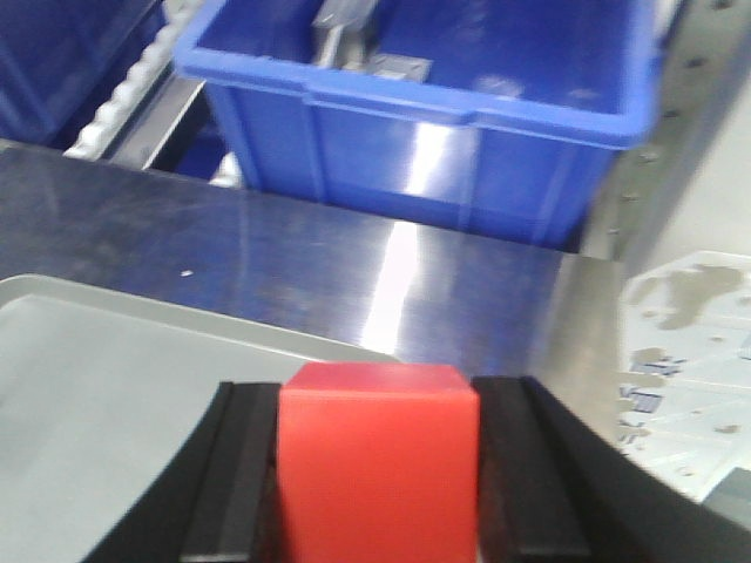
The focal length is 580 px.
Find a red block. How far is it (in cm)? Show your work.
Location: (377, 456)
Endpoints: (278, 463), (477, 463)
Span in pixels = 477 − 278 = 199 px
True span ≈ 3.2 cm
Distance = focal length × true span ÷ span in pixels = 580 × 3.2 ÷ 199 = 9.3 cm
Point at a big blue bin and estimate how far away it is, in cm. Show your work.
Location: (499, 147)
Endpoints: (220, 123), (649, 123)
Span in pixels = 649 − 220 = 429 px
True span ≈ 33.0 cm
Distance = focal length × true span ÷ span in pixels = 580 × 33.0 ÷ 429 = 44.6 cm
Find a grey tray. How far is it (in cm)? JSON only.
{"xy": [110, 374], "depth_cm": 41.0}
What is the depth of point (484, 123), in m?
0.407
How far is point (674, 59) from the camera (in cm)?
50.3
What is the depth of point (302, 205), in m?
0.529
